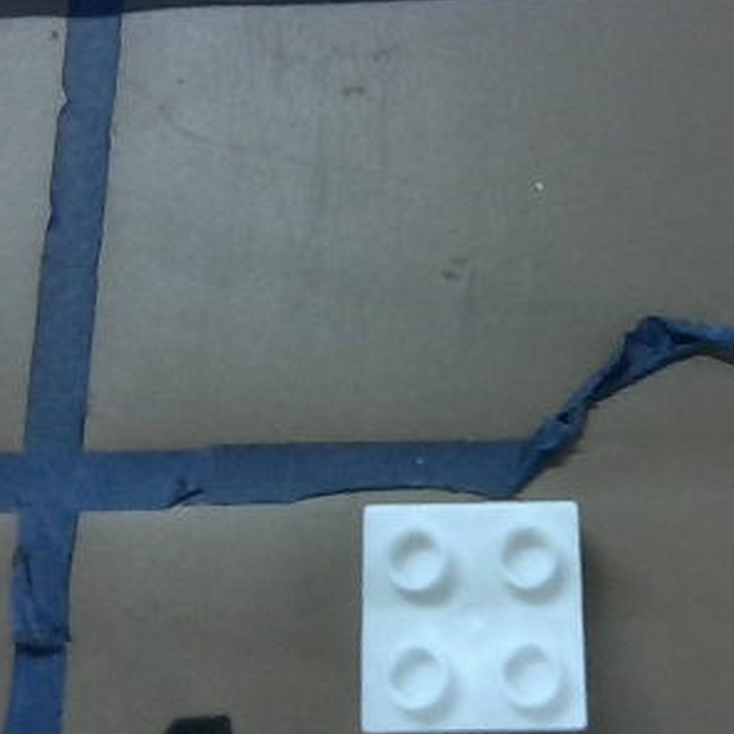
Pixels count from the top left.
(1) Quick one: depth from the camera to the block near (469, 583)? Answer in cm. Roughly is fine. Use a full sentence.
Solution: Looking through the camera, the block near (469, 583) is about 17 cm away.
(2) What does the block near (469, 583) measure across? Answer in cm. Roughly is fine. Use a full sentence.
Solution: The real width of the block near (469, 583) is roughly 3 cm.
